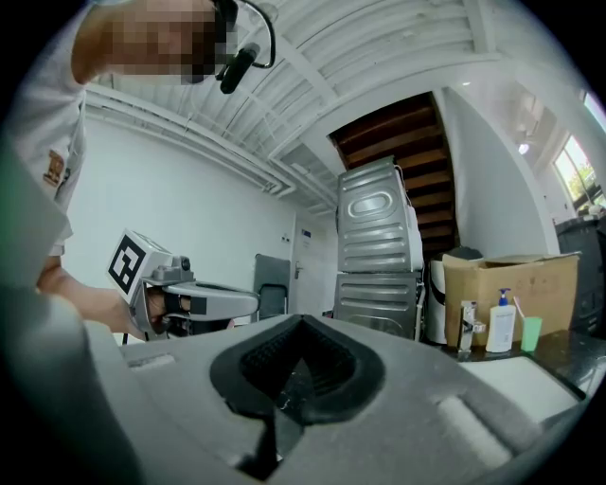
Looking at this photo, what's the depth of the surface at (272, 172) (feet)? Roughly is fine. Write numbers in words. seven feet
what is distance of the surface at (287, 206) to the camera
Use feet. Roughly is fine. Write numbers in words. nine feet
Measure the straight-line distance from the surface at (414, 289) to the surface at (279, 193). Use feet. Roughly is fine. Write numbers in words. eight feet
Which one is closer up, the surface at (414, 289) or the surface at (279, 193)? the surface at (414, 289)
Where along the depth axis is the surface at (325, 278), counting from the camera (feet)? Roughly is fine. Write numbers in words. eleven feet
